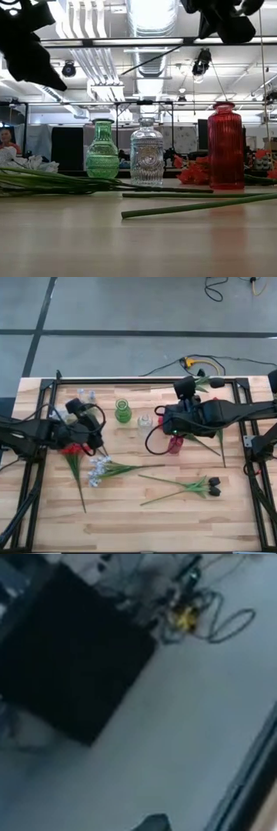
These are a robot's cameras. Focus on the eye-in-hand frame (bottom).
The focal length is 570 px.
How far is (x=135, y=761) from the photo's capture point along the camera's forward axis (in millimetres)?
2407

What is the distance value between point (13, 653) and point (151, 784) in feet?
2.698

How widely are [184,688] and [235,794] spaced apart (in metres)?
2.041

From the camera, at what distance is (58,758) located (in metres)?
2.952

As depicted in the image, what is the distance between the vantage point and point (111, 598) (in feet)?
11.106

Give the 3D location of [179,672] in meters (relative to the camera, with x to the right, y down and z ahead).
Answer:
(0.184, -0.089, 2.568)

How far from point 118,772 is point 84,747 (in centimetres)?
39.0

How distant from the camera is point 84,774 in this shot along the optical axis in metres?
2.671

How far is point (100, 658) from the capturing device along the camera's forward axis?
107.57 inches

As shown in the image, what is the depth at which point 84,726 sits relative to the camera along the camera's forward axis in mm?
2748

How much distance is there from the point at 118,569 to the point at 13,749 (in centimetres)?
119.4

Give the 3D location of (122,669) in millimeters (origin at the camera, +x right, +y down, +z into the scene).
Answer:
(-63, -107, 2782)

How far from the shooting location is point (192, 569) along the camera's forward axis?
305.2cm

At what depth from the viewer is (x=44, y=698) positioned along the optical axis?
2.662 metres

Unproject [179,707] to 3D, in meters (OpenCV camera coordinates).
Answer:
(0.171, 0.061, 2.393)

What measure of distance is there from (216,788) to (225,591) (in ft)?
3.616

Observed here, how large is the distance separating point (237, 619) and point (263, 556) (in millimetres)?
371

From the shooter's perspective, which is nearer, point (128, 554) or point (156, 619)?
point (156, 619)

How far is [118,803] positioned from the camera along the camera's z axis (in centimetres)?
232.4
